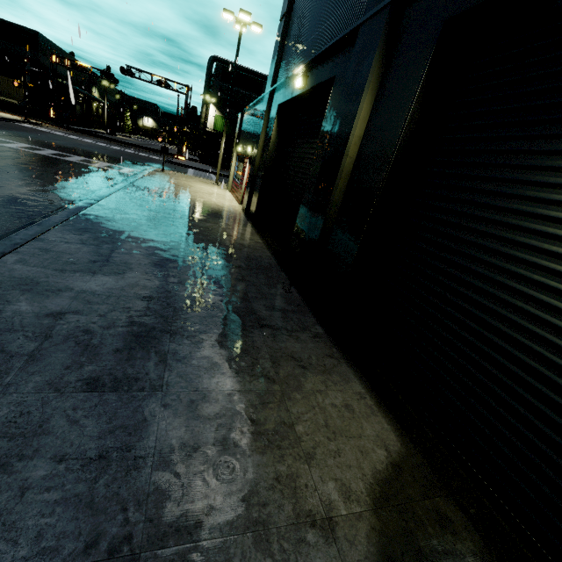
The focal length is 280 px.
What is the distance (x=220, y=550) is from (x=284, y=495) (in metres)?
0.56

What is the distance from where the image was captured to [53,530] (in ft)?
5.41

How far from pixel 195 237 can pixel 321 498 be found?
6687mm

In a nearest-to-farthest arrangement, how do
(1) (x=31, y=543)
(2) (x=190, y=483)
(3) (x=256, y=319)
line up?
(1) (x=31, y=543) < (2) (x=190, y=483) < (3) (x=256, y=319)

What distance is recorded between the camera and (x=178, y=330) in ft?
12.1

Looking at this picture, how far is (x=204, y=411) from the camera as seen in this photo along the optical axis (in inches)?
105

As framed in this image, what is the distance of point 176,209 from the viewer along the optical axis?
10172 millimetres

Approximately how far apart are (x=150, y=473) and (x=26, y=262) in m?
4.06

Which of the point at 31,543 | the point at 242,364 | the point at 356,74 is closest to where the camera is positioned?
the point at 31,543

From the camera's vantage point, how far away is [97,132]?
2144 inches

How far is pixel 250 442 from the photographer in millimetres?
2488

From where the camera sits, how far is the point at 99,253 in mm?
5219

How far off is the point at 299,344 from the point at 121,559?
2.84 m

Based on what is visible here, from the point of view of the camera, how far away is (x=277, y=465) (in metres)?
2.35

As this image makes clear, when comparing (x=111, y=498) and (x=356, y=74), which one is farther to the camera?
(x=356, y=74)

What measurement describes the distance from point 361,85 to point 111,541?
242 inches

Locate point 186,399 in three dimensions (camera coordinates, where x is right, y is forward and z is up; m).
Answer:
(-0.92, 2.72, -1.15)

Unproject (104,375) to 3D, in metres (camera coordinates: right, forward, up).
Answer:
(-1.73, 2.74, -0.92)

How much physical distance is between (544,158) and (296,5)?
1126 centimetres

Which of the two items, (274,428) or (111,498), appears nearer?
(111,498)

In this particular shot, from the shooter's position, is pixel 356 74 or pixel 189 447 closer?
pixel 189 447

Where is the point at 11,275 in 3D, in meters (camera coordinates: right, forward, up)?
(-3.72, 3.88, 0.08)

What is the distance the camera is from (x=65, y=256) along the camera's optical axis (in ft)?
15.6
